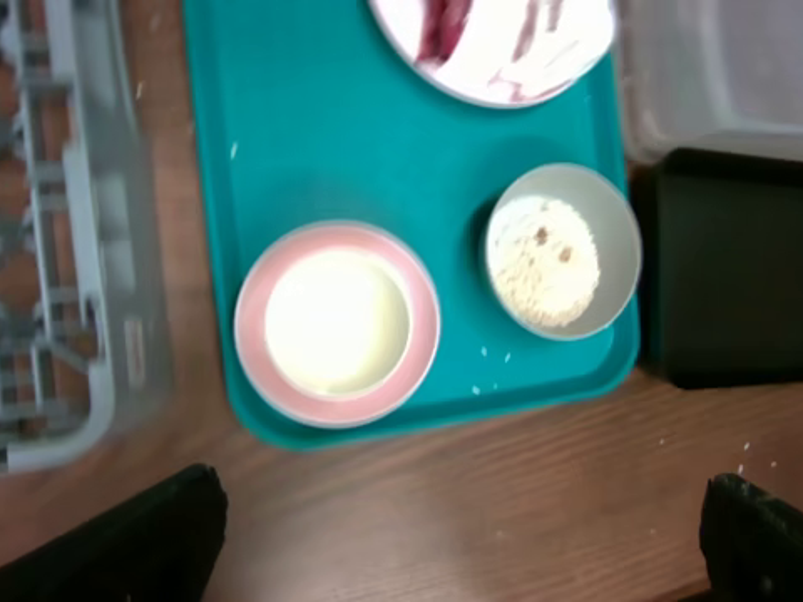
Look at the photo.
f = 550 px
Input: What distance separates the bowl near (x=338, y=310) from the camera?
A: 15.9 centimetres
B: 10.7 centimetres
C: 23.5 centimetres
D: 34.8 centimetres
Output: D
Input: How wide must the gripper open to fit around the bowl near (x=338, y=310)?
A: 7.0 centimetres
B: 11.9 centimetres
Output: B
